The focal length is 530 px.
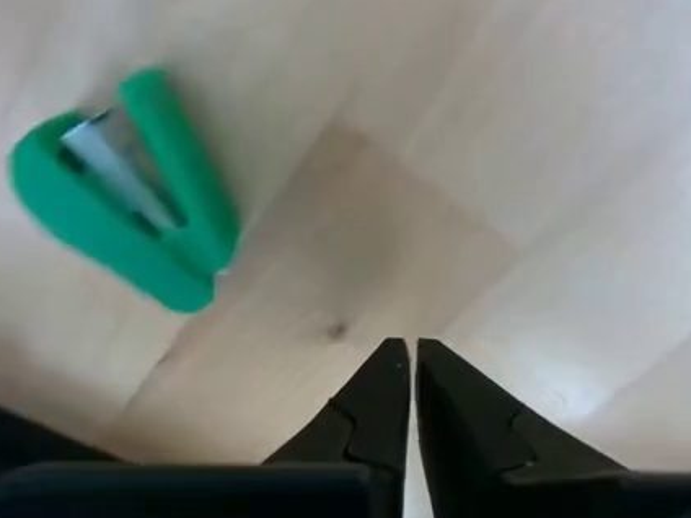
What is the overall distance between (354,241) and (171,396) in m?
0.062

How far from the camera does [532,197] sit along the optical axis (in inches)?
4.07

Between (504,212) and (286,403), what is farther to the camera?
(286,403)

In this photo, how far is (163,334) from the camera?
0.395ft

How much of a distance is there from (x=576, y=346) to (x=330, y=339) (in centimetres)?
5.8

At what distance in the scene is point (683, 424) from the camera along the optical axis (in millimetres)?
136

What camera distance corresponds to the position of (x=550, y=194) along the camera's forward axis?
0.103m

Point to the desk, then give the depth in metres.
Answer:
[615,183], 0.102 metres

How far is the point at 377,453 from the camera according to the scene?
0.061m

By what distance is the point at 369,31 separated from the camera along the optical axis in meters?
0.088

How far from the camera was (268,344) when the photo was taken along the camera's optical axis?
122 mm

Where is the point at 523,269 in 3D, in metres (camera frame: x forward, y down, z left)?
(0.112, 0.002, -0.038)

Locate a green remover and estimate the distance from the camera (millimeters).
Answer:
[126,191], 94 millimeters

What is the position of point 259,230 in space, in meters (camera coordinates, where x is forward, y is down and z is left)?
(0.107, -0.006, 0.017)

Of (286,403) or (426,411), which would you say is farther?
(286,403)

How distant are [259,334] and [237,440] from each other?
0.036 metres

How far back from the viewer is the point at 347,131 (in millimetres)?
97

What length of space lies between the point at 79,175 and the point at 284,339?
2.16 inches
